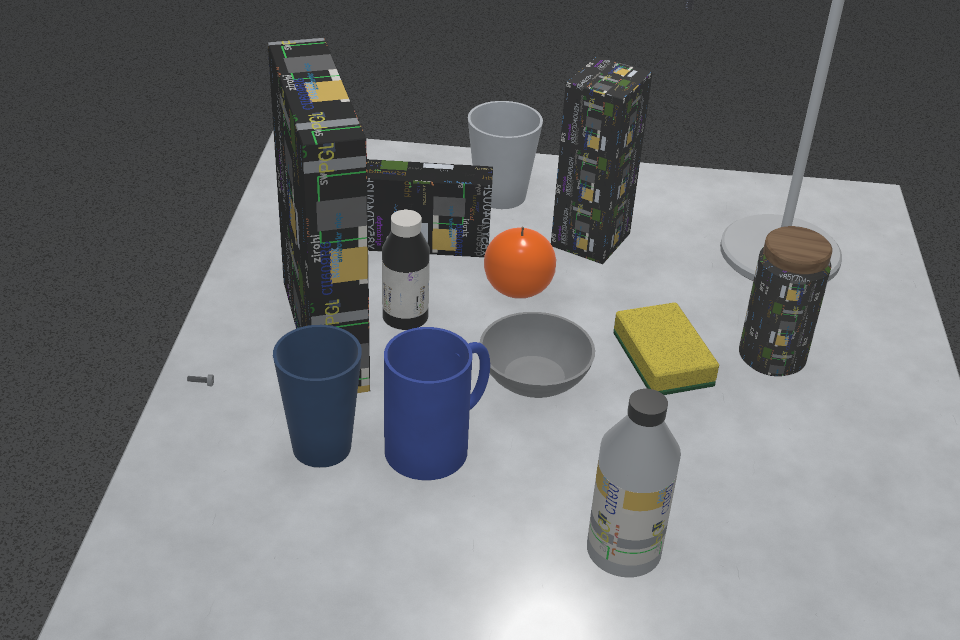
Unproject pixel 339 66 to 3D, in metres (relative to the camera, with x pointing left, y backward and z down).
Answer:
(0.375, -3.365, -0.677)

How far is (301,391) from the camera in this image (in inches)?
42.06

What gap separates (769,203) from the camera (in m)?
1.520

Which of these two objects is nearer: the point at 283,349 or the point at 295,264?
the point at 283,349

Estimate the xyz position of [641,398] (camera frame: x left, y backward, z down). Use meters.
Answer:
(-0.125, -0.974, 0.061)

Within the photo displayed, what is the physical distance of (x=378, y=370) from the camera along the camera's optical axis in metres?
1.245

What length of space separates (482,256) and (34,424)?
1.175m

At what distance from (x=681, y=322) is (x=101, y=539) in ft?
1.957

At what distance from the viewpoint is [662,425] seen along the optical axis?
979 mm

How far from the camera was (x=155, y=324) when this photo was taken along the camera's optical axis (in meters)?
2.469

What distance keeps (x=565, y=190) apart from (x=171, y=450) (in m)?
0.511

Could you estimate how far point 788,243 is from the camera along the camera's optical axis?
1198 millimetres

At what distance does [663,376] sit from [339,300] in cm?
32.2

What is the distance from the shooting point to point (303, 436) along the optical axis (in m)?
1.110

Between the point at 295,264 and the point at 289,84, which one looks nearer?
the point at 289,84

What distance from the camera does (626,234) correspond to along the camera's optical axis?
144.3cm

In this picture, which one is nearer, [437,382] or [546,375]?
[437,382]
